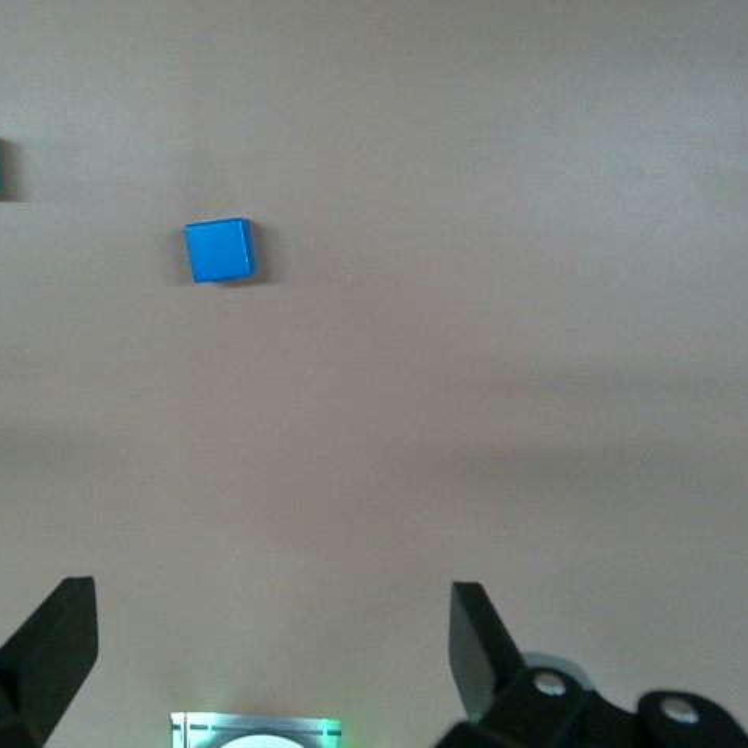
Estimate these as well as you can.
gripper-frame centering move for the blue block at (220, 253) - Left 7.0 cm; up 12.3 cm.
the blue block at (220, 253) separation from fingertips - 39.2 cm.
